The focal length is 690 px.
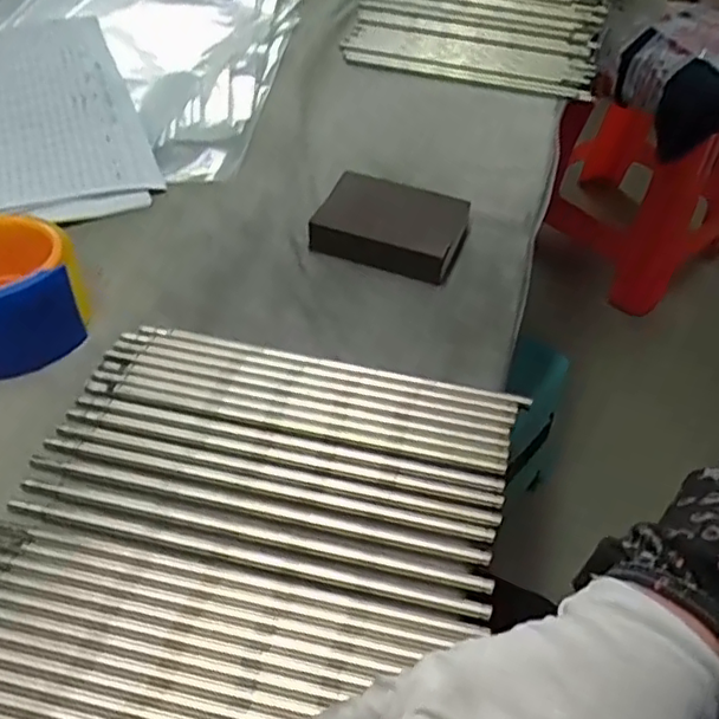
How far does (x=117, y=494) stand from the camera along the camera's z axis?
352 millimetres

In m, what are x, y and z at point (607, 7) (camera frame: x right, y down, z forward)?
(0.289, -0.411, 0.807)

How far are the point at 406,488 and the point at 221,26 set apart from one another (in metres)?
0.592

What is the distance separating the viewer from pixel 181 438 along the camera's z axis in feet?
1.227

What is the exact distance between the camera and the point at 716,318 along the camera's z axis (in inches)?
62.85

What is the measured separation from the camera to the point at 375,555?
0.333m

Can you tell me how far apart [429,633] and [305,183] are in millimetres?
360

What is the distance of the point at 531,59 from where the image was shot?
0.708 metres

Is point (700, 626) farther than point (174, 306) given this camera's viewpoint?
No

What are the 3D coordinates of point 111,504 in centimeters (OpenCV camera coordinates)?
(-12.5, 7.3, 34.8)

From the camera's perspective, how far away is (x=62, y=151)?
54.7 cm

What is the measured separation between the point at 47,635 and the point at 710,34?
174.7cm

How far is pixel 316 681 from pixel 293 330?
21.2 centimetres

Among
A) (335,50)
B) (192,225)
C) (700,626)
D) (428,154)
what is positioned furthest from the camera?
(335,50)

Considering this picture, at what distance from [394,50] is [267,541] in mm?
554

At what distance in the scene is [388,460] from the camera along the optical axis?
369 mm

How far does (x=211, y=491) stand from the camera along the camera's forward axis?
35.4 cm

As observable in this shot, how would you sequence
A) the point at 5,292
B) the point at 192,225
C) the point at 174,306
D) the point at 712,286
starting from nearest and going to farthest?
the point at 5,292 → the point at 174,306 → the point at 192,225 → the point at 712,286

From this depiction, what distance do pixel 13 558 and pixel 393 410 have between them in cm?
20.4

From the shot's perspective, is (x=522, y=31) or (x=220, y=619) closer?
(x=220, y=619)

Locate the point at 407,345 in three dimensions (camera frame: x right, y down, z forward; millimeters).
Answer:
(29, -8, 424)

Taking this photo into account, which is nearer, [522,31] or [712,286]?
[522,31]

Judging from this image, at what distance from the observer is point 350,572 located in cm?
32.5
